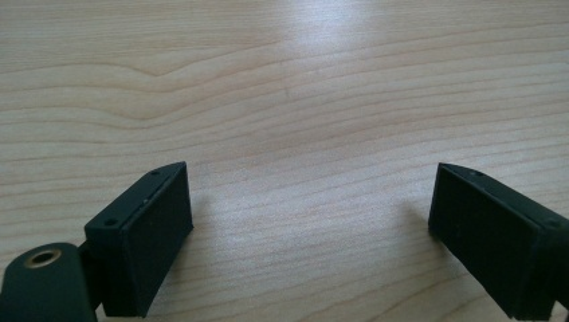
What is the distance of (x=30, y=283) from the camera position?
0.05 metres

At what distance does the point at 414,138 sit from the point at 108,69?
139 mm

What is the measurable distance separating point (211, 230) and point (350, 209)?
0.05 metres

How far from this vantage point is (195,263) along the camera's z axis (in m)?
0.10

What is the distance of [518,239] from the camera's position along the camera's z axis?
61mm

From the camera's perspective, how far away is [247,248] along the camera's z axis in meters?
0.10

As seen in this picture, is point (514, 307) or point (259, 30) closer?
point (514, 307)

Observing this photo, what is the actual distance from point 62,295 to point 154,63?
11.2cm

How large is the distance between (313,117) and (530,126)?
0.299ft

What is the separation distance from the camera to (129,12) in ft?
0.49

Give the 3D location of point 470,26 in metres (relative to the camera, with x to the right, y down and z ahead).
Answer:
(0.095, -0.069, 0.148)

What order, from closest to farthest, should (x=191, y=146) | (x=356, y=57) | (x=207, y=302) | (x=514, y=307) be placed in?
(x=514, y=307) < (x=207, y=302) < (x=191, y=146) < (x=356, y=57)

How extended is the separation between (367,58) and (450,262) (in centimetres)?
9.4

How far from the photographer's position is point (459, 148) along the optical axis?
11.6 cm

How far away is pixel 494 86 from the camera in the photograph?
130 millimetres

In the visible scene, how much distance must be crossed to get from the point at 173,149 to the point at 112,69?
0.06 m

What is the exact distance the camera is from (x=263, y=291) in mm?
92

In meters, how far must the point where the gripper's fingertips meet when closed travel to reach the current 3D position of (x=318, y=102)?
0.04

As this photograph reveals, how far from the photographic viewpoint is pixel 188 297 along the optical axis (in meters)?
0.09

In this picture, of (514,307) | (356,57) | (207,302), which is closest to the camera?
(514,307)

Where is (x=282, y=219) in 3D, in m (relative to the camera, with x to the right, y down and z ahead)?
(-0.001, 0.020, 0.103)

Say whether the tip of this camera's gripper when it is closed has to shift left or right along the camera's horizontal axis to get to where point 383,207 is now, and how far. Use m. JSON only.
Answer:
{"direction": "right", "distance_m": 0.026}

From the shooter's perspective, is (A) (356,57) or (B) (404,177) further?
(A) (356,57)

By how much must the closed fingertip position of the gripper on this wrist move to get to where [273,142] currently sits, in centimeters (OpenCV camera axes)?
(-1.4, -1.5, 0.3)

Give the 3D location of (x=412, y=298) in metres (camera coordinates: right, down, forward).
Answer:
(0.040, 0.043, 0.091)

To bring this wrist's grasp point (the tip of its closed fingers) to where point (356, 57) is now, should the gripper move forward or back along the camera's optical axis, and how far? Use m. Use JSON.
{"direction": "forward", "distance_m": 0.024}
